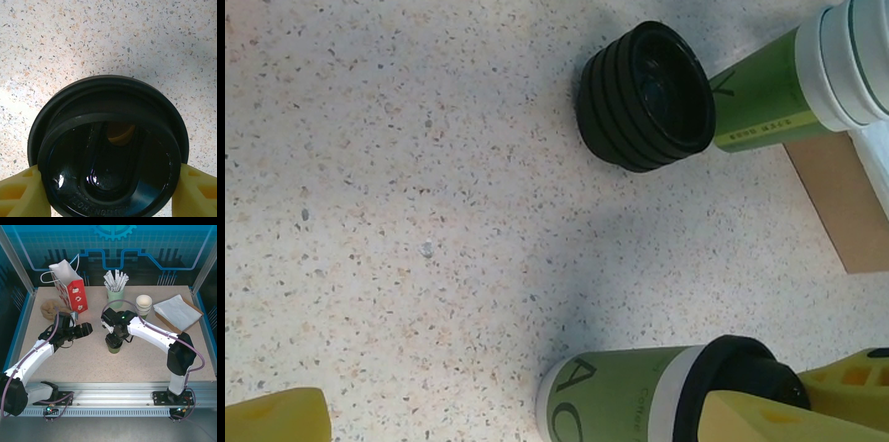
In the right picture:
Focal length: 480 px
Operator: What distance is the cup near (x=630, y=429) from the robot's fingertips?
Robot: 0.134 m
